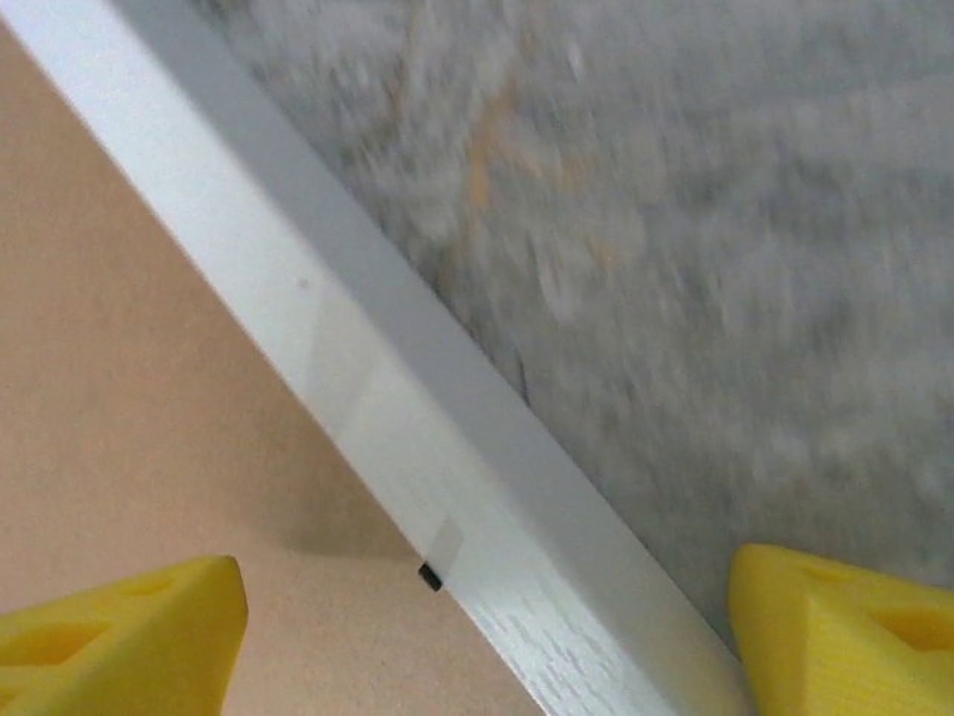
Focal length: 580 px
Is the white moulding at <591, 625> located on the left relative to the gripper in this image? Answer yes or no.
No.

